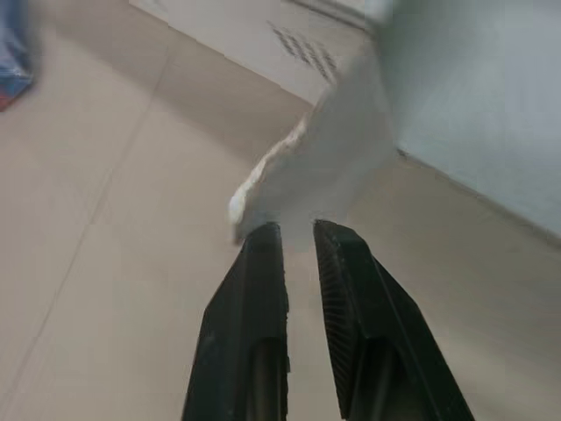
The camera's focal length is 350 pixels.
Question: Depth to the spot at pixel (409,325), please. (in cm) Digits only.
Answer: 6.2

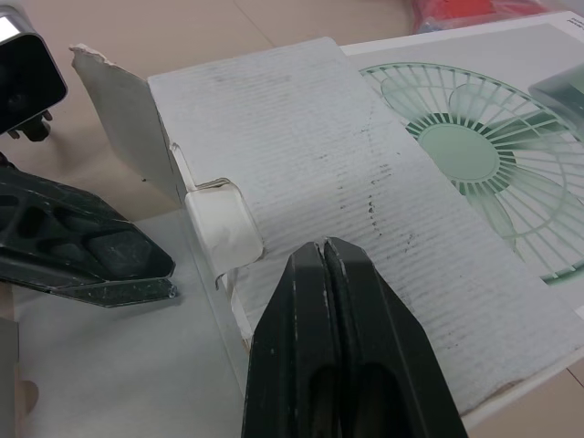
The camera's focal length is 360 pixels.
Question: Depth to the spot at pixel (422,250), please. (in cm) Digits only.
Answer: 10.5

